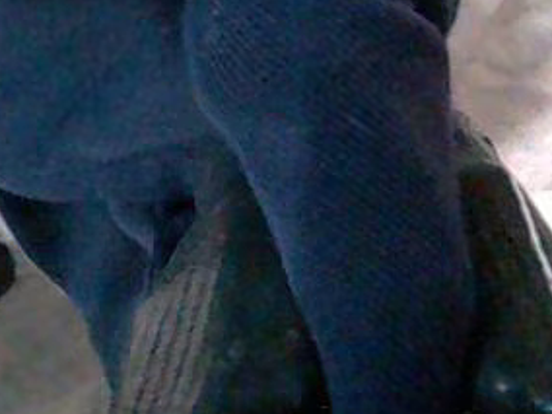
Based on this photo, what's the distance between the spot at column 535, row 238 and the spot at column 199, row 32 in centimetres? 3.4
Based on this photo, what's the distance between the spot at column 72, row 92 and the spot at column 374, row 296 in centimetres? 5.3
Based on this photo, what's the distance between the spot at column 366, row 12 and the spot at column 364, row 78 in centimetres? 0.6
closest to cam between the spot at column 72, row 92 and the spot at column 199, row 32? spot at column 199, row 32
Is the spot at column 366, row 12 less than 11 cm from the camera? Yes
